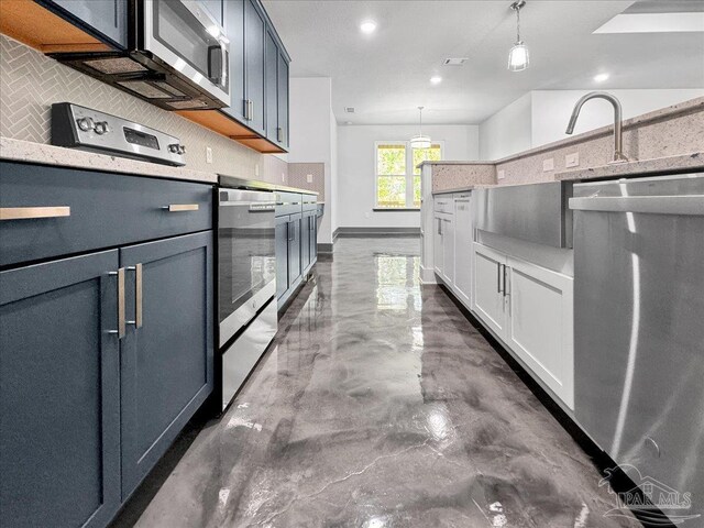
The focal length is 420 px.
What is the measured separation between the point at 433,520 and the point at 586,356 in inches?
26.7

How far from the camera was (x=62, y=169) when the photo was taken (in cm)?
80

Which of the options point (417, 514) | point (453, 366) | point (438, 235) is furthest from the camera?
point (438, 235)

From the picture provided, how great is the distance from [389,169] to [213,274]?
10.0 m

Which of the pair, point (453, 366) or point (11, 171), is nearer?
point (11, 171)

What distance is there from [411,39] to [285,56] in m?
1.84

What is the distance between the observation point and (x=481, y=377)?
6.76ft

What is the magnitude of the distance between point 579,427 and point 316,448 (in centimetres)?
92

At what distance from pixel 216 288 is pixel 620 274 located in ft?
4.37

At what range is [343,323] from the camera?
120 inches

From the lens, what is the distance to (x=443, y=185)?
4477 mm

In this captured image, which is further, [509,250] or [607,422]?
[509,250]

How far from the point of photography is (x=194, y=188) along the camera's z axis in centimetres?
144

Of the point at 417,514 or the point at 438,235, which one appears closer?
the point at 417,514

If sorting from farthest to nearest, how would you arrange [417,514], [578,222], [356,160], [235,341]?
[356,160] > [235,341] > [578,222] > [417,514]

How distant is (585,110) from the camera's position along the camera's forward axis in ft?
24.8

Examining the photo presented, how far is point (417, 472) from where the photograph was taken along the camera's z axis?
4.31 feet

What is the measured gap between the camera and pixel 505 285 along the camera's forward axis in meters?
2.11

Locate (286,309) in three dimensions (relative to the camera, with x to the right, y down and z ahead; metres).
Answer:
(-0.54, 0.37, 3.48)

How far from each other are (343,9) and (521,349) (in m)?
3.99

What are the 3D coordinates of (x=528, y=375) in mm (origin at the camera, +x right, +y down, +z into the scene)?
(845, 535, 2033)

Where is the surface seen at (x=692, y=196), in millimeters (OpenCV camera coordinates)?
(696, -138, 868)

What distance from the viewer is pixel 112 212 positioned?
97 cm
